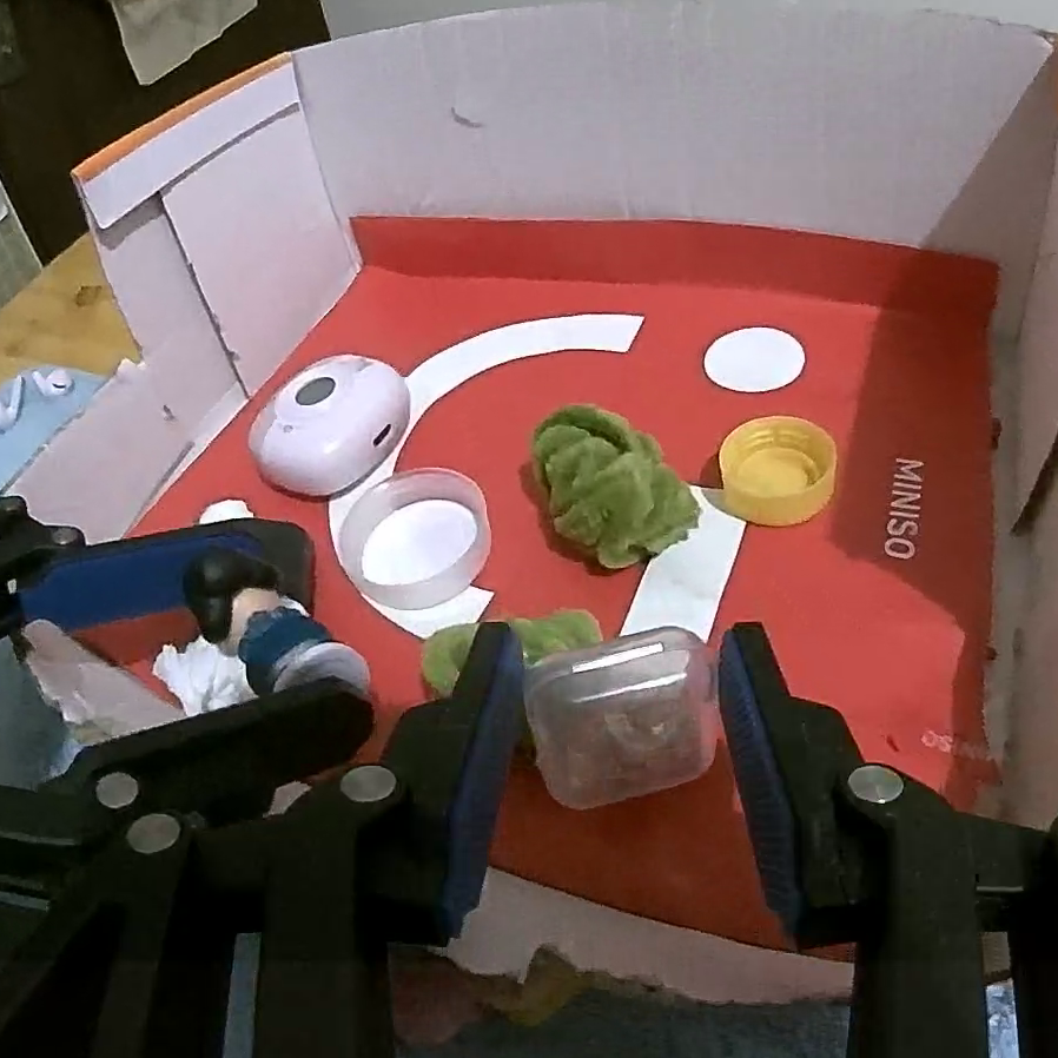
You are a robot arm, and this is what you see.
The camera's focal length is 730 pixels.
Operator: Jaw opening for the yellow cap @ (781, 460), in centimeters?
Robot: 3.0 cm, roughly.
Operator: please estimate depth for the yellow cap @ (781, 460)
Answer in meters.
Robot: Looks like 0.188 m.
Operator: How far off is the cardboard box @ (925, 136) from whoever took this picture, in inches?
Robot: Roughly 7.4 in.
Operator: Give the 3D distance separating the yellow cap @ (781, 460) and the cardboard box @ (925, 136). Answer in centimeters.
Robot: Just about 10.9 cm.
